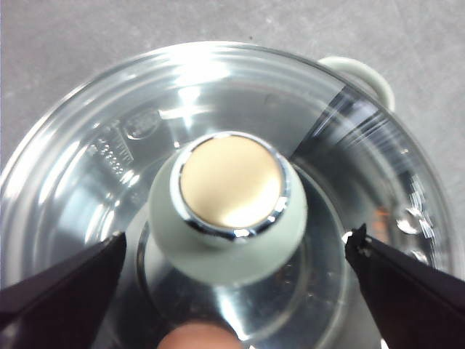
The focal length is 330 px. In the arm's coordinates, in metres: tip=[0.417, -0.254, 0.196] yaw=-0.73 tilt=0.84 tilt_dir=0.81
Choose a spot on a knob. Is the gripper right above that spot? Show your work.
Knob: pixel (231, 182)
Spot straight below the gripper: (237, 241)
Offset right in the image ~ -0.002 m
Offset up in the image ~ 0.021 m
Image right, in the arm's axes = (cos(yaw), sin(yaw)) = (cos(-0.73), sin(-0.73)) = (0.745, -0.667)
Image up, in the arm's axes = (-sin(yaw), cos(yaw)) = (0.667, 0.745)
Move = offset right * image right + offset up * image up = -0.002 * (0.745, -0.667) + 0.021 * (0.667, 0.745) = (0.013, 0.017) m
Target = tip + move = (0.417, -0.254) + (0.013, 0.017) = (0.430, -0.237) m
Distance to move = sqrt(0.013**2 + 0.017**2) = 0.021 m
Lined up (within 0.02 m)? 0.021 >= 0.02, so no
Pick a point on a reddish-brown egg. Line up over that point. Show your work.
Reddish-brown egg: pixel (197, 338)
Spot straight below the gripper: (237, 241)
Offset right in the image ~ -0.021 m
Offset up in the image ~ -0.032 m
Image right, in the arm's axes = (cos(yaw), sin(yaw)) = (cos(-0.73), sin(-0.73)) = (0.745, -0.667)
Image up, in the arm's axes = (-sin(yaw), cos(yaw)) = (0.667, 0.745)
Move = offset right * image right + offset up * image up = -0.021 * (0.745, -0.667) + (-0.032) * (0.667, 0.745) = (-0.037, -0.010) m
Target = tip + move = (0.417, -0.254) + (-0.037, -0.010) = (0.380, -0.264) m
Distance to move = sqrt((-0.037)**2 + (-0.010)**2) = 0.038 m
Lined up already (within 0.02 m)? 0.038 >= 0.02, so no
